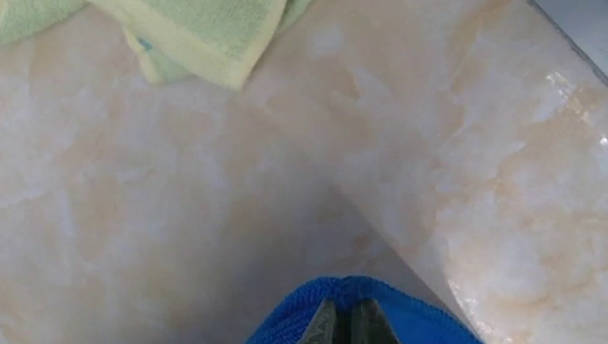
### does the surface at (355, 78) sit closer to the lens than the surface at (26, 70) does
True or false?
True

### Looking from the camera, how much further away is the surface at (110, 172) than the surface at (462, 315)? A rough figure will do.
About 4 cm

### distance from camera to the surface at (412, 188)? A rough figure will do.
About 24 cm

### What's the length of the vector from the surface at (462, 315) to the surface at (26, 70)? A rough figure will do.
About 23 cm

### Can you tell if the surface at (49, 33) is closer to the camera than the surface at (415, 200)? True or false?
False

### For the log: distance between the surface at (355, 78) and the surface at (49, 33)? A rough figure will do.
About 14 cm

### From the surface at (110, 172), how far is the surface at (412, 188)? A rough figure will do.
About 14 cm

